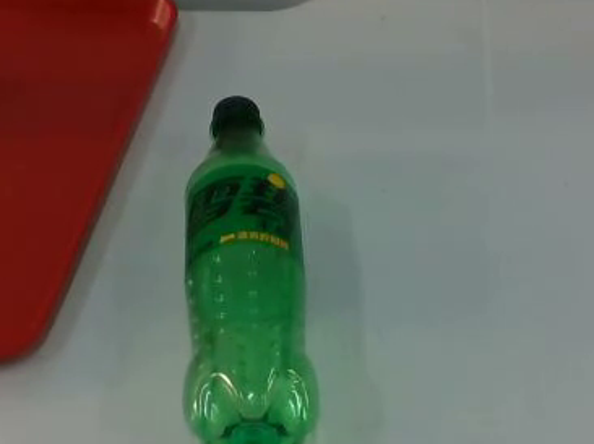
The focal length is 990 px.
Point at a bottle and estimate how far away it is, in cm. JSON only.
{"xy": [250, 392], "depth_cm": 43.8}
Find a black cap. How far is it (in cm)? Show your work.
Location: (237, 111)
Edges: (213, 118), (260, 114)
Size in the image = sqrt((260 - 213)^2 + (118 - 114)^2) = 47 px
True size: about 2.7 cm
Depth = focal length * true size / size in the image = 990 * 2.7 / 47 = 56.9 cm
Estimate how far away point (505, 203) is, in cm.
57.9
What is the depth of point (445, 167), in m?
0.602
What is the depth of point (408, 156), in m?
0.610
